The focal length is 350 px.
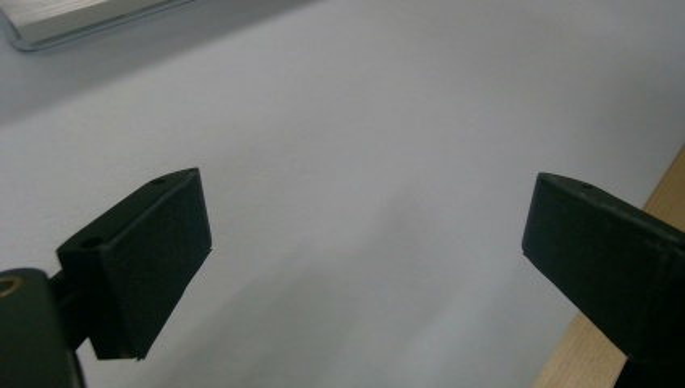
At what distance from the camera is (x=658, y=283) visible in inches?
2.37

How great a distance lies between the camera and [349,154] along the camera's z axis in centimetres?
17.2

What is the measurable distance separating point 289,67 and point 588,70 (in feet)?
0.674

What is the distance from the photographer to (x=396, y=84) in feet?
0.670

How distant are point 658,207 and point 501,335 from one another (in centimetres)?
12.4

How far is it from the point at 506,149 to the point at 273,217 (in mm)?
129

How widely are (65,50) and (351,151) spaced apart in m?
0.159

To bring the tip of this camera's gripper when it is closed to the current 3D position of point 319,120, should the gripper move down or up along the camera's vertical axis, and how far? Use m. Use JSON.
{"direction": "up", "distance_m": 0.040}

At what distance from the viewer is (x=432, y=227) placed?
156 millimetres

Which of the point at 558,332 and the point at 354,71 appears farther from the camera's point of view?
the point at 354,71

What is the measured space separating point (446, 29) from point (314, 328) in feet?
0.709

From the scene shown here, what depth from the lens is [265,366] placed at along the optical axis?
118 millimetres

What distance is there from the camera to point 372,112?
0.621ft

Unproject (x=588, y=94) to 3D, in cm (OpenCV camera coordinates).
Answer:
(16.0, -6.5, 22.6)

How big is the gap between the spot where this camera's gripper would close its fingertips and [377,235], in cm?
4.2

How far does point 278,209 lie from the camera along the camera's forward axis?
150mm

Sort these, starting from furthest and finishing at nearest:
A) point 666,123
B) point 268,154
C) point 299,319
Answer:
point 666,123
point 268,154
point 299,319

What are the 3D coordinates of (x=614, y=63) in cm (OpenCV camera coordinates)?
(19.6, -9.4, 25.1)

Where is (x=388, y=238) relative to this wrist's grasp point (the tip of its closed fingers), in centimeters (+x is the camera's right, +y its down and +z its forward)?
(1.0, 1.7, 3.9)

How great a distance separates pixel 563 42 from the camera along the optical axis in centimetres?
25.6

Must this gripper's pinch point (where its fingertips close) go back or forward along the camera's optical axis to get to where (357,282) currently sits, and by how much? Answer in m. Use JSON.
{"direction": "forward", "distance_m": 0.026}

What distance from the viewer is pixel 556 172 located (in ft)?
0.610

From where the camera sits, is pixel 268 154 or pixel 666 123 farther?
pixel 666 123

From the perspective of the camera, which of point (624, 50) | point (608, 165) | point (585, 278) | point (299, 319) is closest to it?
point (585, 278)

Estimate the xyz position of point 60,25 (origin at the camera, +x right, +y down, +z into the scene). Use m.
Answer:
(-0.143, -0.086, 0.177)

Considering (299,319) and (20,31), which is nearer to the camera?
(299,319)

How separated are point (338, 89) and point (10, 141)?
0.152 metres
